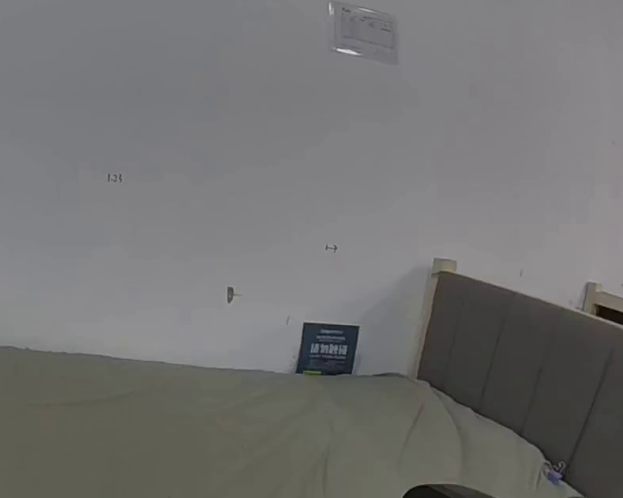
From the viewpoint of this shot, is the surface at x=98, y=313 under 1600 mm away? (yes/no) Yes
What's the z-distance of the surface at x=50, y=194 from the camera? Approximately 1031 mm
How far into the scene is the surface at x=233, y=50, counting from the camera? Approximately 1160 mm
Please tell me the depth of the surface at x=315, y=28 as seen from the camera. Approximately 1232 mm
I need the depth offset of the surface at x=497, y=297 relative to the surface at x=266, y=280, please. Approximately -190 mm
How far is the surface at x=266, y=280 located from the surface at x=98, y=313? Approximately 474 mm
